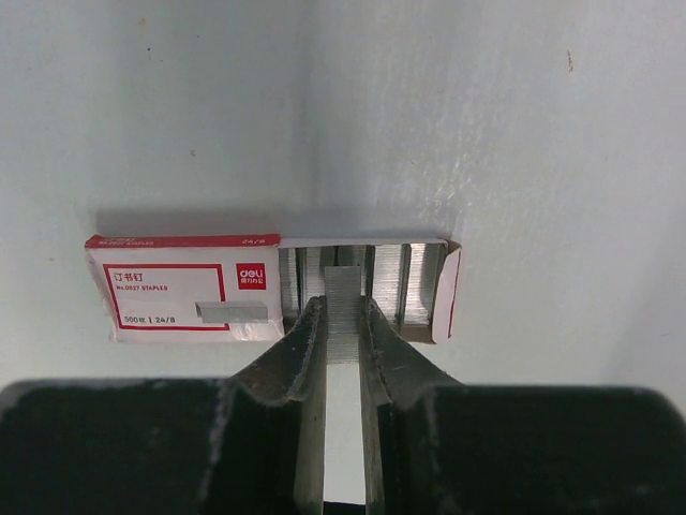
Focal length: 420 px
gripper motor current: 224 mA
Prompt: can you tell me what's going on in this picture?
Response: a gripper with dark fingers is holding a strip of staples at an open red and white deli staple box on a pale surface.

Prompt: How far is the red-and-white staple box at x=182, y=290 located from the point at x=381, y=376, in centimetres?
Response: 9.3 cm

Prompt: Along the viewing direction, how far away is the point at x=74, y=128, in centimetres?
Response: 13.8 cm

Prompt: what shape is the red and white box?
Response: a long rectangle

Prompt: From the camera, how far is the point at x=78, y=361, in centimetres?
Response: 17.3 cm

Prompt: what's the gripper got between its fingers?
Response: a strip of staples

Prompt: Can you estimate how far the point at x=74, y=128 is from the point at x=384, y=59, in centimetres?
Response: 10.4 cm

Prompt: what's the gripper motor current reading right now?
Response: 224 mA

